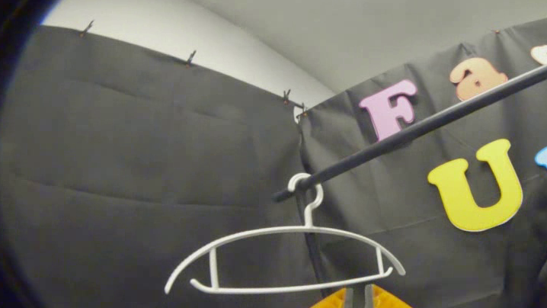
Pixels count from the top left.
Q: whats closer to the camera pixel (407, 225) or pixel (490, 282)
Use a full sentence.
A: For pixel (407, 225) versus pixel (490, 282), closer to the camera is pixel (490, 282).
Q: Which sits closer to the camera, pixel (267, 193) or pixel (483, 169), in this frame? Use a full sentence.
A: Comparing how far pixel (267, 193) and pixel (483, 169) are from the camera, the nearer is pixel (483, 169).
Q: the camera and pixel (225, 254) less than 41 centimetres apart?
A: Nope.
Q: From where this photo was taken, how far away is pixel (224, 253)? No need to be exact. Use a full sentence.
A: Pixel (224, 253) is at a depth of 72 centimetres.
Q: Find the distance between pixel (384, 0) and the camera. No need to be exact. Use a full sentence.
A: Pixel (384, 0) sits 158 centimetres from the camera.
